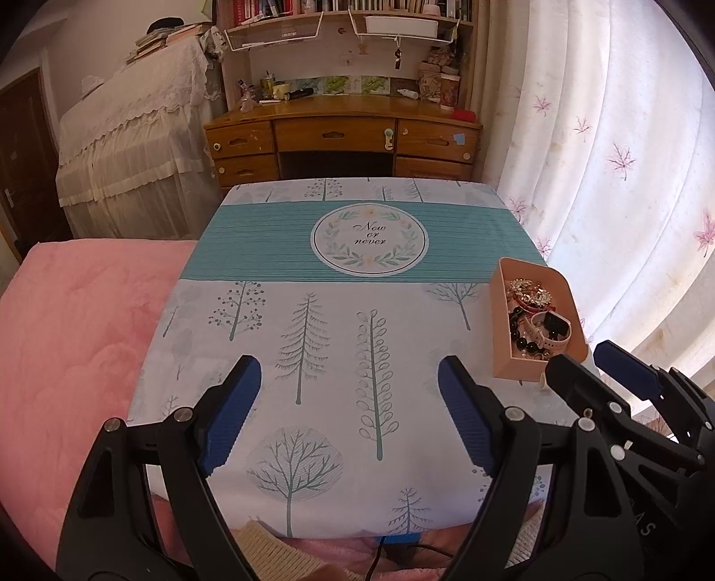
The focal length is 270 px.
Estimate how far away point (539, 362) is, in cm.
24.5
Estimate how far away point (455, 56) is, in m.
0.978
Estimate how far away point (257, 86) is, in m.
1.221
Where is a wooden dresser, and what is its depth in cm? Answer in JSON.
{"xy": [420, 140], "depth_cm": 96.2}
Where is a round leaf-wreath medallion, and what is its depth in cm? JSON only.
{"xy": [358, 238], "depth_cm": 47.0}
